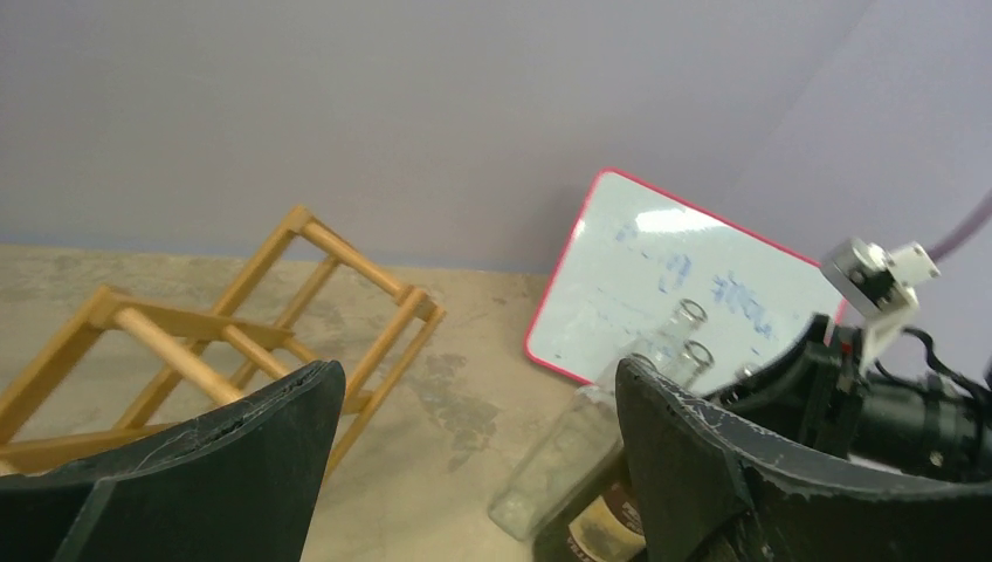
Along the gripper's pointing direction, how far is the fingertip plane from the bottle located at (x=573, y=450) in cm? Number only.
11.2
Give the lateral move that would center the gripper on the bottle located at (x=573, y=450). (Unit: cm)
7.1 right
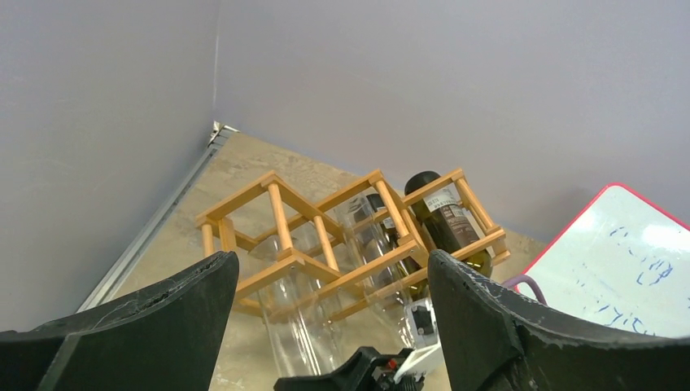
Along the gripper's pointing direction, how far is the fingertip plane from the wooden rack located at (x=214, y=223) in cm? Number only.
19.7
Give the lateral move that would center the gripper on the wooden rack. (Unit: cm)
16.6 left
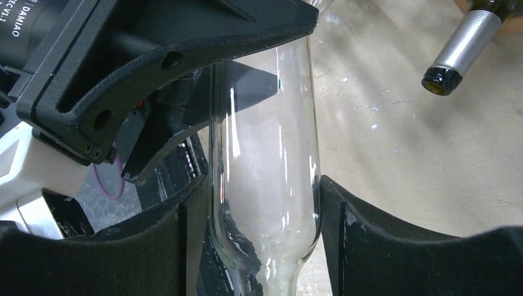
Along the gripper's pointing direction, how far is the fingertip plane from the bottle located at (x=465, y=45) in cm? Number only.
12.8
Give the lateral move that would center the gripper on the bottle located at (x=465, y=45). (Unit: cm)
17.0 right
